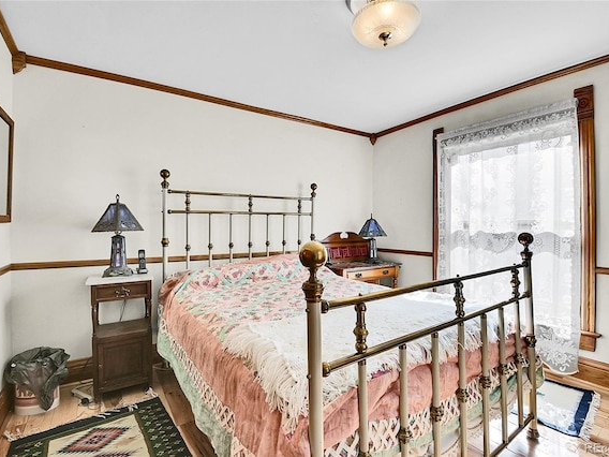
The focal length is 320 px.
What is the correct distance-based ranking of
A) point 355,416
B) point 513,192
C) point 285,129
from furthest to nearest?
point 285,129 > point 513,192 > point 355,416

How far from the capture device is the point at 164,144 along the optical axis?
2903mm

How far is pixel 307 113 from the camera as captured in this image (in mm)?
3534

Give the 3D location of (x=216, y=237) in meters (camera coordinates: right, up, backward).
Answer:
(-0.86, -0.09, -3.15)

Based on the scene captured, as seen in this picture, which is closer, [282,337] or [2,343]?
[282,337]

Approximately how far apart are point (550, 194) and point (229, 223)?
2.80 meters

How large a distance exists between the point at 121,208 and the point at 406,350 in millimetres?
2221

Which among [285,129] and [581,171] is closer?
[581,171]

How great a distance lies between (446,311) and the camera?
173 cm

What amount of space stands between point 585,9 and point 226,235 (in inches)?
120

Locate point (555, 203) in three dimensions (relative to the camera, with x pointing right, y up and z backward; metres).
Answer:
(1.99, 0.20, -2.52)

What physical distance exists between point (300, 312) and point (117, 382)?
1.49 metres

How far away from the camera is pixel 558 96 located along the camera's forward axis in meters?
2.59

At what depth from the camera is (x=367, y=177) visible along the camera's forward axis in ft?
14.0

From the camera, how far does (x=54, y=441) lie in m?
1.85

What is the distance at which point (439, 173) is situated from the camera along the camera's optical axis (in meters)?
3.41

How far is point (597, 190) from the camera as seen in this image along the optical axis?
93.8 inches

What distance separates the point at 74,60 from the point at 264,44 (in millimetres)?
1471

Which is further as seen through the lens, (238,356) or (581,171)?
(581,171)

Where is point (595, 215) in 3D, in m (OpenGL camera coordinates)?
(2.18, 0.10, -2.38)

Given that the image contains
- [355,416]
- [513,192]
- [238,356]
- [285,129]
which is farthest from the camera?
[285,129]

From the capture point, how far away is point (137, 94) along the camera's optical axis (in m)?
2.80

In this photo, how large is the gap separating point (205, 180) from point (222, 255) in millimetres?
737
